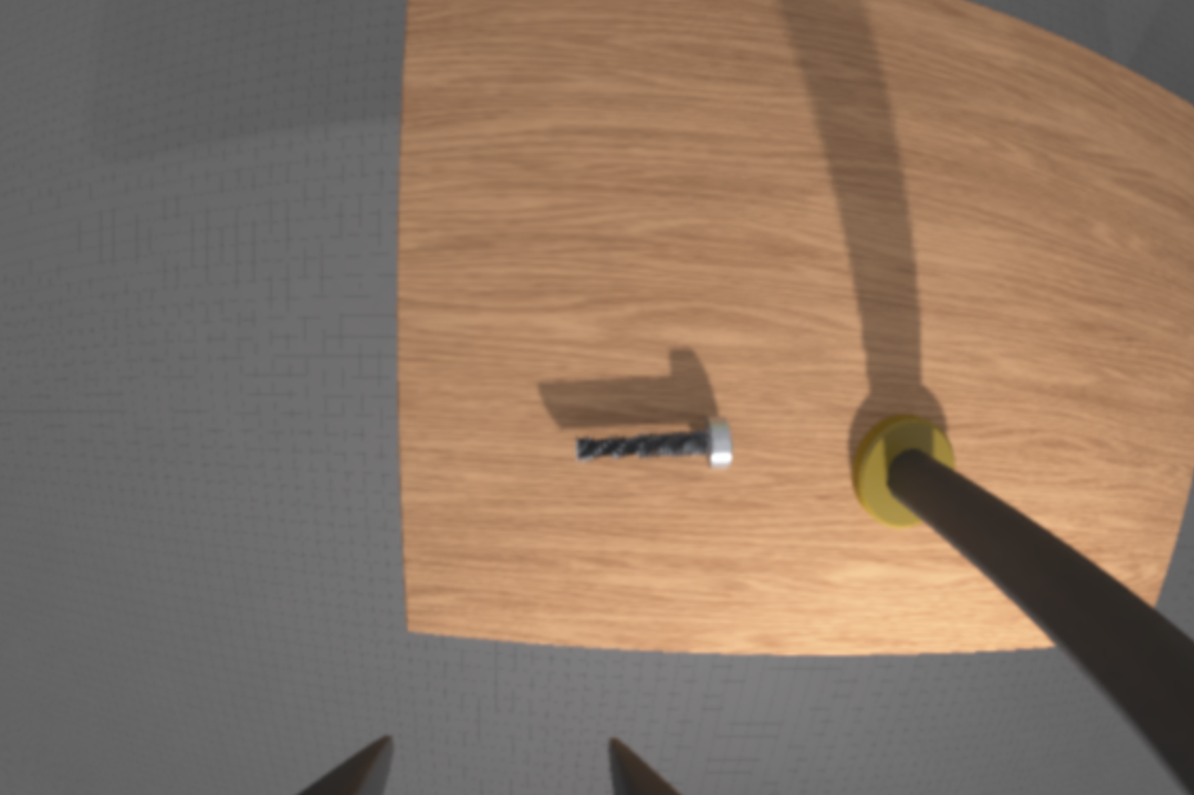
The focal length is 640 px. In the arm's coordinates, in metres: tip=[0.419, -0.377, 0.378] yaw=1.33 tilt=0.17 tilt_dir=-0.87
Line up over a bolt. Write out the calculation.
Bolt: pixel (666, 445)
Where the gripper would land: (563, 449)
Offset right in the image ≈ 0.075 m
Offset up in the image ≈ 0.011 m
Image right, in the arm's axes = (cos(yaw), sin(yaw)) = (cos(1.33), sin(1.33)) = (0.238, 0.971)
Image up, in the arm's axes = (-sin(yaw), cos(yaw)) = (-0.971, 0.238)
Move = offset right × image right + offset up × image up = 0.075 × (0.238, 0.971) + 0.011 × (-0.971, 0.238) = (0.007, 0.075) m
New position = tip + move = (0.419, -0.377) + (0.007, 0.075) = (0.426, -0.302) m
Distance to move = √(0.007² + 0.075²) = 0.075 m
Lined up to begin with (within 0.02 m)? 0.075 ≥ 0.02, so no
